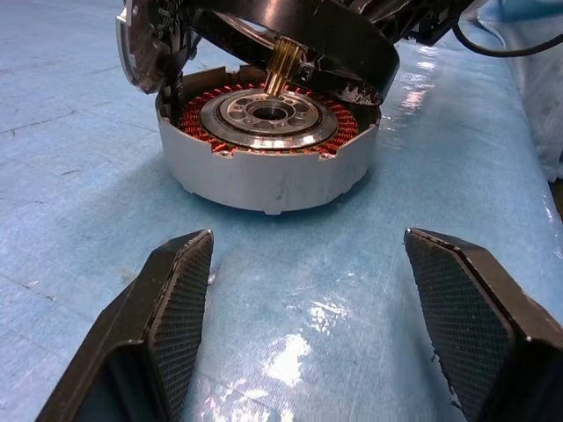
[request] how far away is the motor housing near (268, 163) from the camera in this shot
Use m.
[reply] That's 0.114m.
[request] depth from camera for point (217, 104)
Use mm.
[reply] About 153mm.
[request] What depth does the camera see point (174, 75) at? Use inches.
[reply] 5.4in.
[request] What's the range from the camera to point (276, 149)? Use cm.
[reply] Maybe 12.8cm.
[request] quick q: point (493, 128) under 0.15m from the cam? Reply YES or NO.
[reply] NO
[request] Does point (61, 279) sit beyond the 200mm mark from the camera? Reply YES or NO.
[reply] NO
